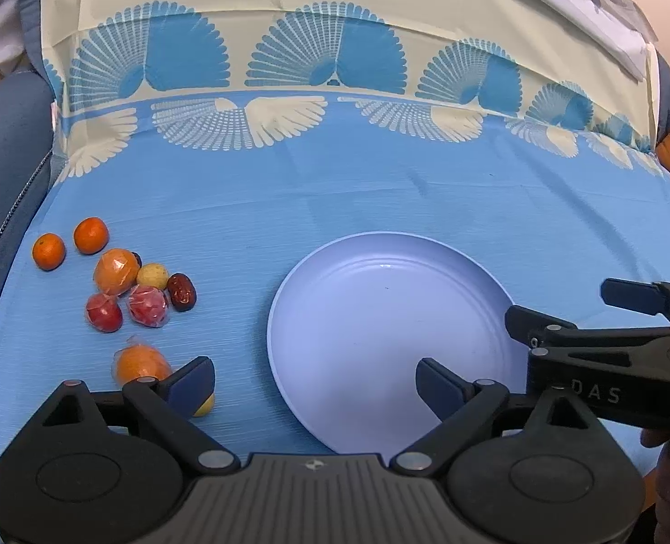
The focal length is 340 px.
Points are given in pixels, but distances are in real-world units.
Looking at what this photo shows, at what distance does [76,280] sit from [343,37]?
517 mm

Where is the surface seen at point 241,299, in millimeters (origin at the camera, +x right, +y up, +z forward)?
(-76, -22, 269)

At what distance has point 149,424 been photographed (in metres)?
0.068

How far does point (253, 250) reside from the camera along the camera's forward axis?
30.5 cm

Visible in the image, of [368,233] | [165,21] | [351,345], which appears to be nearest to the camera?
[351,345]

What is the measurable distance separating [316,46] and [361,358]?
0.482 m

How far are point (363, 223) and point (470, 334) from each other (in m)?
0.153

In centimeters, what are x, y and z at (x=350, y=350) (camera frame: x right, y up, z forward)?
(1.2, -5.8, 24.6)

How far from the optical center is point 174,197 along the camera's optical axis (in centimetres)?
34.2

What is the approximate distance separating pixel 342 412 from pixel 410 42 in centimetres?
58.5

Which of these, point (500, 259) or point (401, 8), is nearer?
point (500, 259)

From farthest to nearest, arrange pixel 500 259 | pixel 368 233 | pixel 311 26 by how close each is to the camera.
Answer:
pixel 311 26 > pixel 500 259 > pixel 368 233

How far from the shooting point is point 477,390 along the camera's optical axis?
0.306 ft

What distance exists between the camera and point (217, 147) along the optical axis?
408mm

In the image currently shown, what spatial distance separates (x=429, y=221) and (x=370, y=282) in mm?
118

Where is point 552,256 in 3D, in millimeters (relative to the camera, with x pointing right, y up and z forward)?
(262, 20, 343)

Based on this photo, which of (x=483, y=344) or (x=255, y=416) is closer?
(x=255, y=416)

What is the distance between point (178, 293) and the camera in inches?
9.76

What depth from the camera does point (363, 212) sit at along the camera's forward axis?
350mm

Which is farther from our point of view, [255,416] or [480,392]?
[255,416]

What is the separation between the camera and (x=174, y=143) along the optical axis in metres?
0.412

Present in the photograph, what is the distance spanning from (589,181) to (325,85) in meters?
0.521

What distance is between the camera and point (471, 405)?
8.1cm
